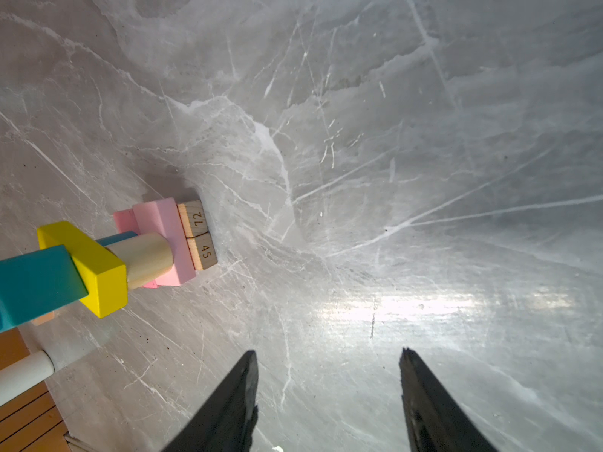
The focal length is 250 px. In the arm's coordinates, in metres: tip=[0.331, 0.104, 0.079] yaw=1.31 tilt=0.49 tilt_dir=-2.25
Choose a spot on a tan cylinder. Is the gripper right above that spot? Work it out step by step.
Tan cylinder: pixel (143, 251)
Where the gripper would land: (375, 280)
Error right in the image: about -0.141 m
Error up in the image: about 0.010 m
Image right, in the arm's axes = (cos(yaw), sin(yaw)) = (cos(1.31), sin(1.31)) = (0.258, 0.966)
Image up, in the arm's axes = (-sin(yaw), cos(yaw)) = (-0.966, 0.258)
Move = error right * image right + error up * image up = -0.141 * (0.258, 0.966) + 0.010 * (-0.966, 0.258) = (-0.046, -0.134) m
Target = tip + move = (0.331, 0.104) + (-0.046, -0.134) = (0.285, -0.030) m
Length of the move = sqrt((-0.046)^2 + (-0.134)^2) = 0.142 m
Lined up (within 0.02 m)? 0.142 >= 0.02, so no
